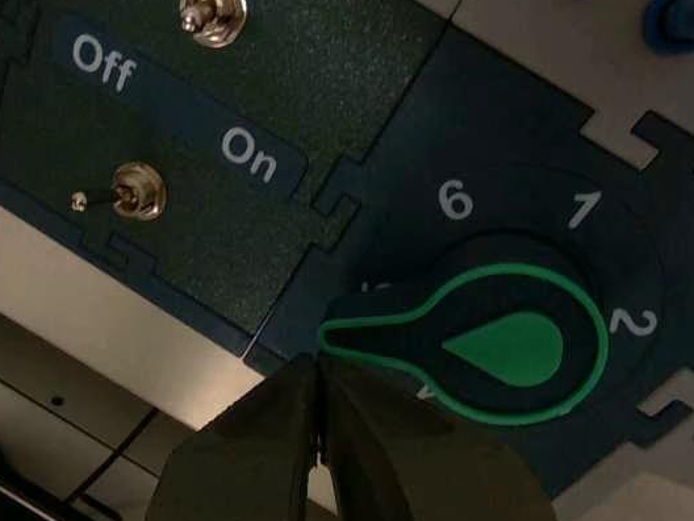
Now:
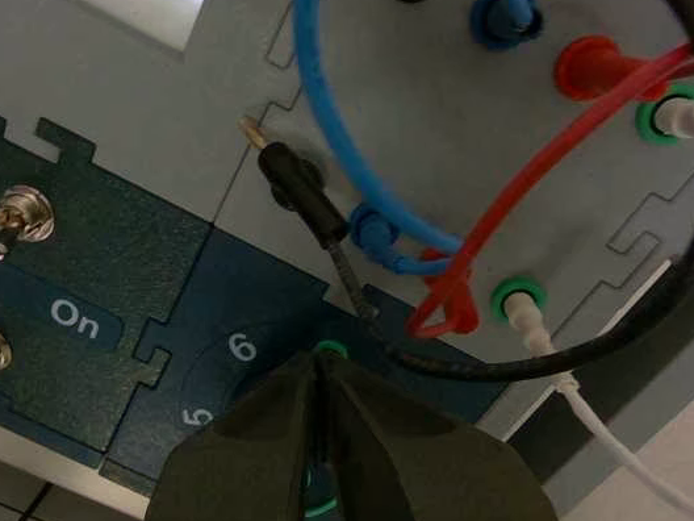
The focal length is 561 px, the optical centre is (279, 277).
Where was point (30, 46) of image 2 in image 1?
out of view
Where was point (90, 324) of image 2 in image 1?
[266, 162]
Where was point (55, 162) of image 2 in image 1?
out of view
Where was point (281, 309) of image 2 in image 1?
[519, 146]
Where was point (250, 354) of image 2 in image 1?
[463, 210]
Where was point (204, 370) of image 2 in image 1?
[398, 230]
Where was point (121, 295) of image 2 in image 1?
[311, 122]
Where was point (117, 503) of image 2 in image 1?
hidden
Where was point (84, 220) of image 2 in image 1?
[283, 17]
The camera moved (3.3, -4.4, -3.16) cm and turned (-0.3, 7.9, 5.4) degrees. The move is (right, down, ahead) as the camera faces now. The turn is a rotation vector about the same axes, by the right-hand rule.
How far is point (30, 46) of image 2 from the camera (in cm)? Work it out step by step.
Same point in image 1: out of view, so can't triangulate
Depth ≈ 14.1 cm
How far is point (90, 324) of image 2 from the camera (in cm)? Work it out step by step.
Same point in image 1: (266, 162)
Lens distortion: small
Corrected for the turn = (266, 162) rotated by (0.3, -7.9, -5.4) degrees = (177, 163)
Shift in y = 163 - 324 = -161 px
Pixels from centre = 163 - 277 = -114 px
Depth = (focal length · move down - pixels from centre · move ahead) / shift = (561 · (-4.4) - (-114) · (-3.16)) / (-161) = (-2468.4 - 360.24) / (-161) = -2828.64 / (-161) = 17.6 cm
